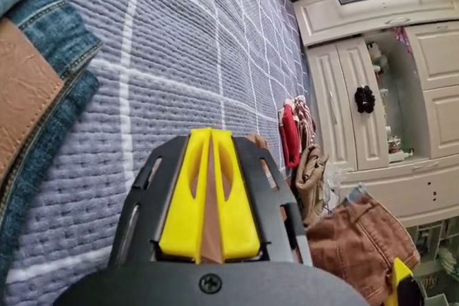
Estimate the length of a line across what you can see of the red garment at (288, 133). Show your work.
Physical size: about 38.5 cm
Endpoints: (284, 105), (295, 167)
Size in pixels = sqrt((295 - 284)^2 + (167 - 105)^2) = 63 px
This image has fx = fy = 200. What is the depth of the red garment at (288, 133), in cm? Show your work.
Distance = focal length * physical size / size in pixels = 200 * 38.5 / 63 = 122.2 cm
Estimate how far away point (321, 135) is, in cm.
231.7
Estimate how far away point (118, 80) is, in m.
0.296
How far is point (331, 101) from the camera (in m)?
2.231
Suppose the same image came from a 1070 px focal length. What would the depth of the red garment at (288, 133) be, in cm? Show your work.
Distance = focal length * physical size / size in pixels = 1070 * 38.5 / 63 = 653.9 cm
